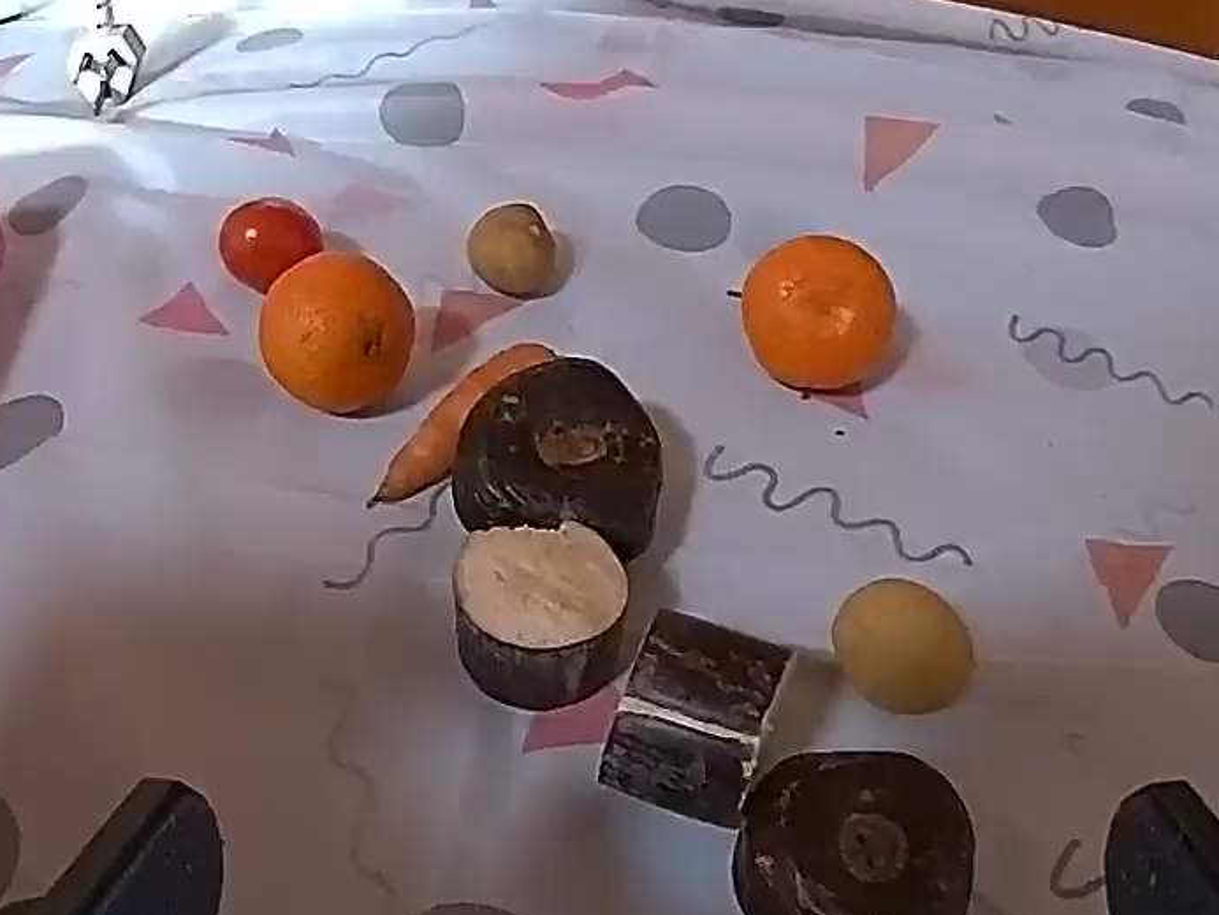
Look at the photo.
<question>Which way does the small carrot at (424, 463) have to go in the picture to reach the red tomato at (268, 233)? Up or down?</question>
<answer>up</answer>
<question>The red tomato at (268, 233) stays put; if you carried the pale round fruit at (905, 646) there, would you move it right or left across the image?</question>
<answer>left</answer>
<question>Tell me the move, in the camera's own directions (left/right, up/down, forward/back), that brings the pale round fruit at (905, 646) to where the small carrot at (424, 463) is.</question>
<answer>left: 102 mm, up: 35 mm, forward: 43 mm</answer>
